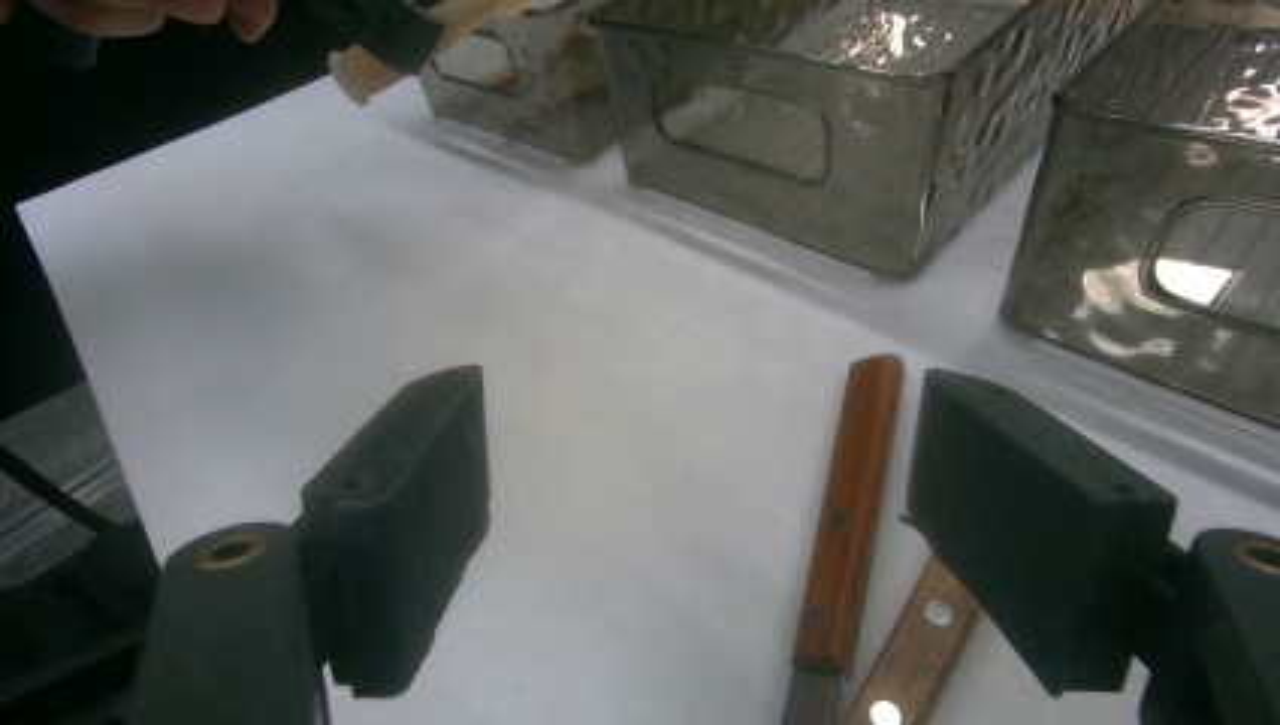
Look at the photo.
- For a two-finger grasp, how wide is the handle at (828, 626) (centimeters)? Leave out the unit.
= 1.4
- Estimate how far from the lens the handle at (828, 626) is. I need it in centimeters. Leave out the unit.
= 14.7
